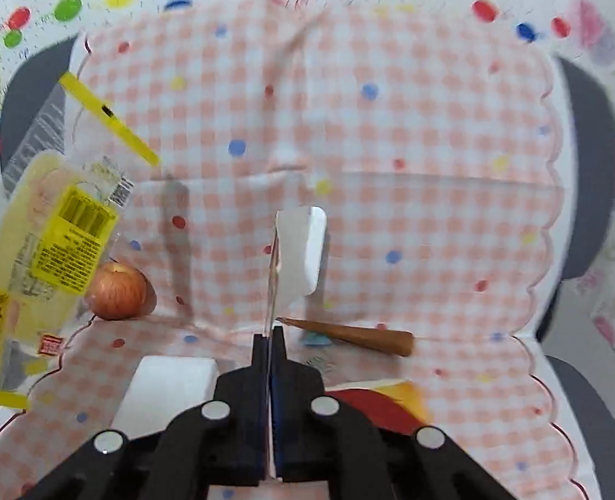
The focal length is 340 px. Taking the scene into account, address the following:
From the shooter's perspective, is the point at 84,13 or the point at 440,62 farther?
the point at 84,13

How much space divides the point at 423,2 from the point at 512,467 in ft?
1.890

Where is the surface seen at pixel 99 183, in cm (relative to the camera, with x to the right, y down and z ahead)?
(-14.3, -4.8, 20.0)

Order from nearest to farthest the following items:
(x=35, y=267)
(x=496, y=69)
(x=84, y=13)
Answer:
(x=35, y=267)
(x=496, y=69)
(x=84, y=13)

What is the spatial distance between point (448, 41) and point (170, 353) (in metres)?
0.430

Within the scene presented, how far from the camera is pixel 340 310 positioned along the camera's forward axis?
0.378 m

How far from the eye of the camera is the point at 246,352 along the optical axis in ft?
1.123

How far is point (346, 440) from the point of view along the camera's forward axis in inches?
2.48

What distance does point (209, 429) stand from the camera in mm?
65

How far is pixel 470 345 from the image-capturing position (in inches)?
14.22

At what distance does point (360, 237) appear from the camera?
1.084 feet

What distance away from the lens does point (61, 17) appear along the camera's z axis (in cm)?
31.7

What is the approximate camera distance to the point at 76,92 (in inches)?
6.47

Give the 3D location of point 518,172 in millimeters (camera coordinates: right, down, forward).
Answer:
(220, -79, 293)

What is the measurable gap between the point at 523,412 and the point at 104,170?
17.06 inches

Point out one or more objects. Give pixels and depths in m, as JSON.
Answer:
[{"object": "white foam block", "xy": [170, 385], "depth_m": 0.232}, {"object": "brown cone", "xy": [351, 334], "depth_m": 0.343}]

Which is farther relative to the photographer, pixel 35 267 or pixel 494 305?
pixel 494 305

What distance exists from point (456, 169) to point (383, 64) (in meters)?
0.120
